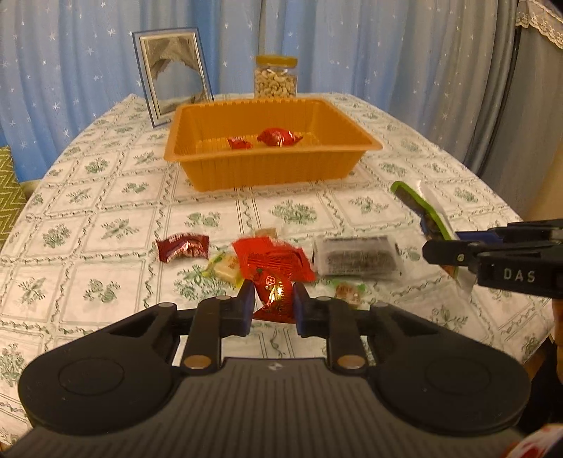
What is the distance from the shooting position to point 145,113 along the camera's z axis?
0.587m

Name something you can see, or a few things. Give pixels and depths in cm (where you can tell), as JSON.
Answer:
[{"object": "dark bar", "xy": [357, 259], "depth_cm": 22.3}, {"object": "large red packet", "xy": [273, 259]}, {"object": "orange tray", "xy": [267, 173], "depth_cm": 32.2}, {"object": "pale candy", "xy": [227, 266], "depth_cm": 22.3}, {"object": "red foil candy", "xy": [274, 298], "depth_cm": 14.1}]

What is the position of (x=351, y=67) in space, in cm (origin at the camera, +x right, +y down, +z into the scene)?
(27.0, -54.8, 78.0)

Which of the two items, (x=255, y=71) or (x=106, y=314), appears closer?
(x=106, y=314)

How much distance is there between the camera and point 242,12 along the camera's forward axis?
593 millimetres

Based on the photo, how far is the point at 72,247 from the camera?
0.773 feet

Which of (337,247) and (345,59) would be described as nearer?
(337,247)

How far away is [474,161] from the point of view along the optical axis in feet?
3.640

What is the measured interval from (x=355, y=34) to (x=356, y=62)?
109 mm

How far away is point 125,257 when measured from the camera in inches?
9.26

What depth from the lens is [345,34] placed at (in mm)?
700

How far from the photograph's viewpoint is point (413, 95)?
0.864m

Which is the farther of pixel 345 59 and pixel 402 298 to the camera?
pixel 345 59

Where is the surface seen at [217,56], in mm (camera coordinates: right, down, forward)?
(-179, -520, 690)

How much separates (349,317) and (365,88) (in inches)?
41.81

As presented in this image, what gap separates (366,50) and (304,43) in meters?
0.254

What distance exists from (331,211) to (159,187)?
0.747 feet

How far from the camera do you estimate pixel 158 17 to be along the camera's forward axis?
569mm
